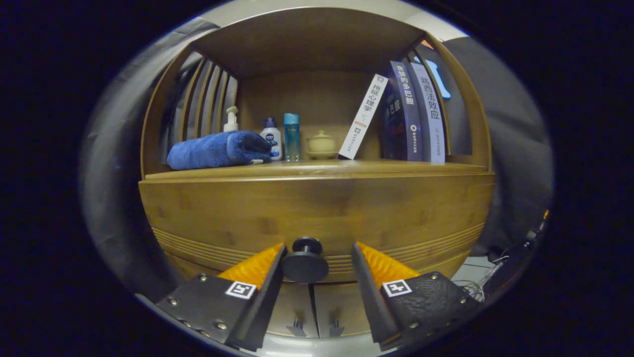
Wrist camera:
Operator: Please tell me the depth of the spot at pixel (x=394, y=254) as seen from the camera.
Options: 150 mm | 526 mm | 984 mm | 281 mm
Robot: 150 mm
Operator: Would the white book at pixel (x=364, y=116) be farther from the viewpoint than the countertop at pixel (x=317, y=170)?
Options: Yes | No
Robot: Yes
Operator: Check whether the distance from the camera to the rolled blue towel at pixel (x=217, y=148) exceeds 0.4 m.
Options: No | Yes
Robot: No
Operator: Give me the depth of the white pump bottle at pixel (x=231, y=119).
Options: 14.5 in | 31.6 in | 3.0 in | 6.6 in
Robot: 14.5 in
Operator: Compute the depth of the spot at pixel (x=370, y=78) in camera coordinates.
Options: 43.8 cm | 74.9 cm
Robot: 43.8 cm
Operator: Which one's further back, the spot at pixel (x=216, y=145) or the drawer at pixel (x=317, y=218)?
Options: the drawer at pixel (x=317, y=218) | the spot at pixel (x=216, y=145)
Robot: the spot at pixel (x=216, y=145)
